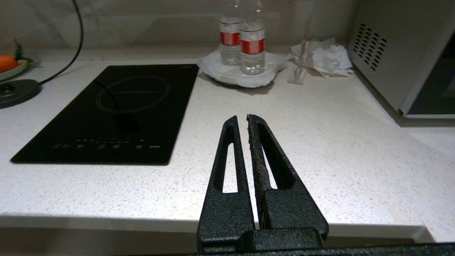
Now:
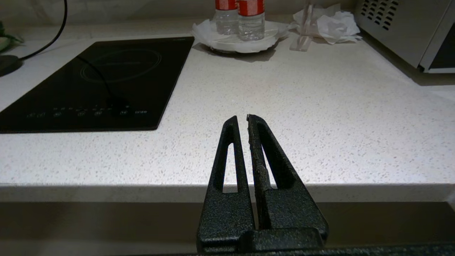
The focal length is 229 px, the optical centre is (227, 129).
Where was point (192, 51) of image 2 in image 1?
[197, 79]
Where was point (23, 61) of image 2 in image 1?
[42, 85]
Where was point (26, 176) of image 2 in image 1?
[58, 207]
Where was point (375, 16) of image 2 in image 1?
[365, 55]
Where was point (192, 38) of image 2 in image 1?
[197, 66]
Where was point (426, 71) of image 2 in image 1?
[404, 115]
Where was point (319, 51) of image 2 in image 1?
[313, 84]
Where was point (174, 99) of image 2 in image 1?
[183, 133]
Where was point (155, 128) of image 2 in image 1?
[167, 163]
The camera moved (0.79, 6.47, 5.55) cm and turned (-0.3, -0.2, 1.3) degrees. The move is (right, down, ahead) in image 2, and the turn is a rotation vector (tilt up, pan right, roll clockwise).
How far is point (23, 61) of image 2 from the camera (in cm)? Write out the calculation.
Same point in image 1: (42, 85)
Lens distortion: small
With the camera's turn undone = (42, 85) rotated by (0.3, 0.2, -1.3) degrees = (42, 88)
Parallax in y = 88 − 61 = 27 px
Pixels from centre = 88 − 129 = -41 px
Depth = (focal length × move down − pixels from centre × move ahead) ÷ parallax = (229 × 6.47 − (-41) × 5.55) ÷ 27 = (1481.63 − (-227.55)) ÷ 27 = 1709.18 ÷ 27 = 63.3 cm
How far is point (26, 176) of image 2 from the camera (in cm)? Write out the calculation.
Same point in image 1: (58, 207)
Lens distortion: small
With the camera's turn undone = (58, 207) rotated by (0.3, 0.2, -1.3) degrees = (61, 209)
Parallax in x = 61 − 26 = 35 px
Pixels from centre = 61 − 227 = -166 px
Depth = (focal length × move right − pixels from centre × move ahead) ÷ parallax = (229 × 0.79 − (-166) × 5.55) ÷ 35 = (180.91 − (-921.3)) ÷ 35 = 1102.21 ÷ 35 = 31.5 cm
